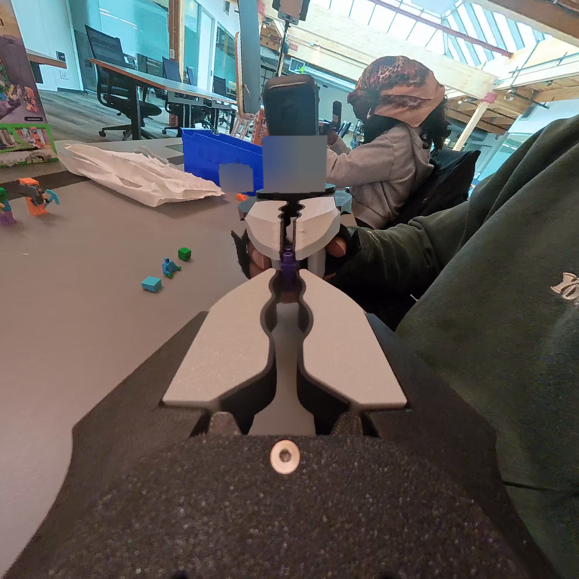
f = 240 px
<question>Which object, the point at (43, 24) or the point at (204, 42), has more distance to the camera?</question>
<answer>The point at (204, 42) sits farther back.</answer>
<question>Which object, the point at (98, 190) or the point at (282, 87), has more distance to the camera?</question>
<answer>The point at (98, 190) sits farther back.</answer>
<question>Which object, the point at (359, 164) or the point at (63, 105), has more distance to the camera?</question>
<answer>The point at (63, 105) sits farther back.</answer>
<question>What's the depth of the point at (443, 322) in this frame? In metres, please.</question>
<answer>Around 0.231 meters.</answer>
